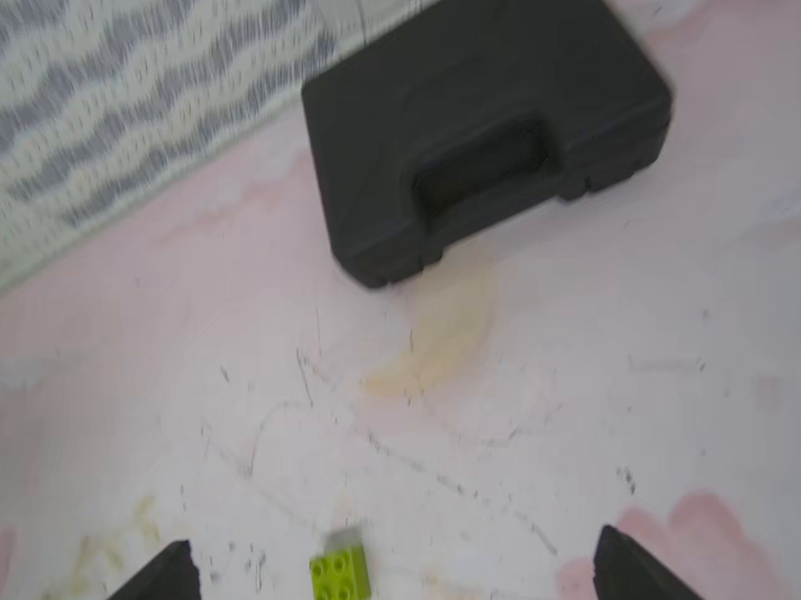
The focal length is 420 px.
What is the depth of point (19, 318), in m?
0.542
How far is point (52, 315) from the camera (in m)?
0.517
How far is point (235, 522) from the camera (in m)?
0.332
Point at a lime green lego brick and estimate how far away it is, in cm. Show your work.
Pixel: (339, 571)
Edge pixels: (313, 587), (367, 573)
Apparent span = sqrt((367 - 313)^2 + (587 - 573)^2) = 56 px
Real span ≈ 3.7 cm
Distance from the camera = focal length * real span / apparent span = 420 * 3.7 / 56 = 27.8 cm
